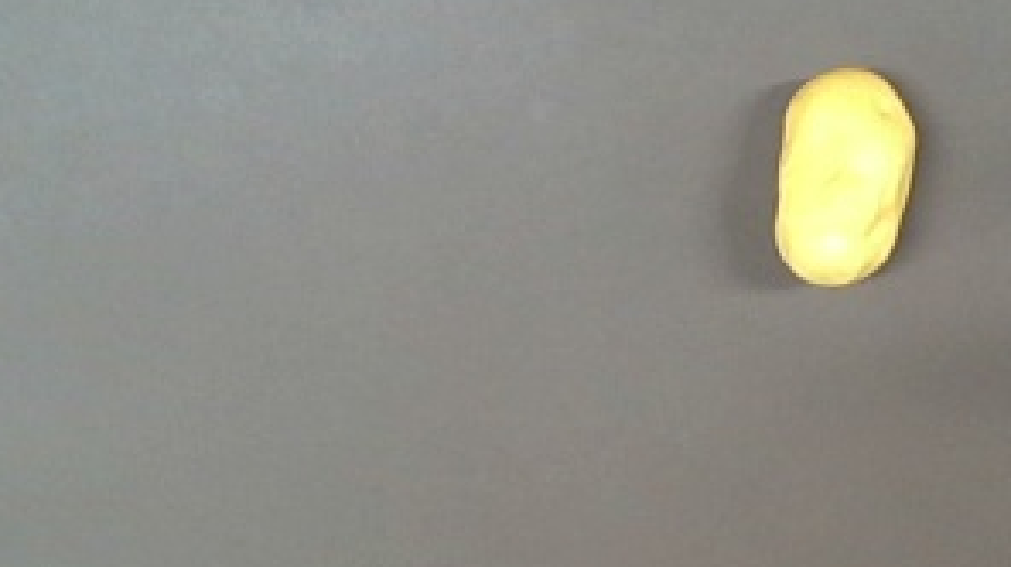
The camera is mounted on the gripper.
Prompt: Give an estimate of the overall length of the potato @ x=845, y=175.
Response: 3.6 in

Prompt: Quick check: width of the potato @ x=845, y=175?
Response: 2.3 in

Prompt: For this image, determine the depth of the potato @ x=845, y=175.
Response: 21.7 in

